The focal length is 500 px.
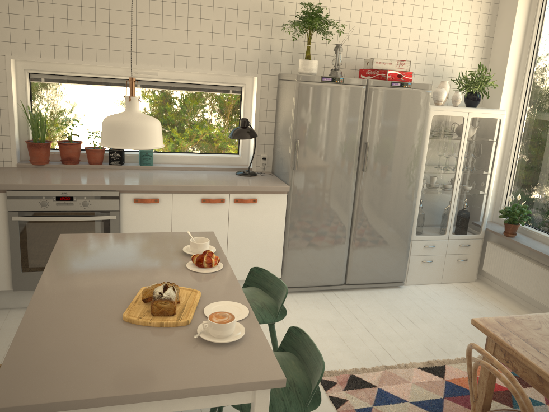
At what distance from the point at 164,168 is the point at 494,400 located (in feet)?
9.39

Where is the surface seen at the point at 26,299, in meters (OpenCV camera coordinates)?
(-1.77, 0.66, 3.55)

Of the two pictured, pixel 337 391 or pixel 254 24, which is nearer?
pixel 337 391

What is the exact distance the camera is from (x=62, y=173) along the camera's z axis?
3657 millimetres

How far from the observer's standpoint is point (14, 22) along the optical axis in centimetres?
353

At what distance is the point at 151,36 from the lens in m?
3.79

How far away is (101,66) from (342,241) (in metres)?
2.37

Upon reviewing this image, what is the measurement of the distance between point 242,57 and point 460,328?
270cm

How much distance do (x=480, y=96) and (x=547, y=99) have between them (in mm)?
534

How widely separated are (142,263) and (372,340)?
1885 millimetres

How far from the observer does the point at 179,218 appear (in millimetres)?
3640

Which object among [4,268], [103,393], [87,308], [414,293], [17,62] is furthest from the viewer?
[414,293]

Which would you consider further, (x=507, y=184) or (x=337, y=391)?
(x=507, y=184)

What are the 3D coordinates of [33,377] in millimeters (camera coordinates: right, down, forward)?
(-668, 475, 1377)

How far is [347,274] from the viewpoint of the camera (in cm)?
420

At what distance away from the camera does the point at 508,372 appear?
5.48 ft

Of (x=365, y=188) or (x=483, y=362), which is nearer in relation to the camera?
(x=483, y=362)

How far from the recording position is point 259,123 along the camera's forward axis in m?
4.19

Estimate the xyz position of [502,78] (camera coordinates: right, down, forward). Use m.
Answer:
(2.05, -1.15, 4.45)

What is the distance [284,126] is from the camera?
13.0 ft

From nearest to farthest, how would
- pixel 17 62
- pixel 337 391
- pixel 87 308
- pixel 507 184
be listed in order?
pixel 87 308 → pixel 337 391 → pixel 17 62 → pixel 507 184

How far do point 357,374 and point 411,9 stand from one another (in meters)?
3.07

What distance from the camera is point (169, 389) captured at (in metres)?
1.37
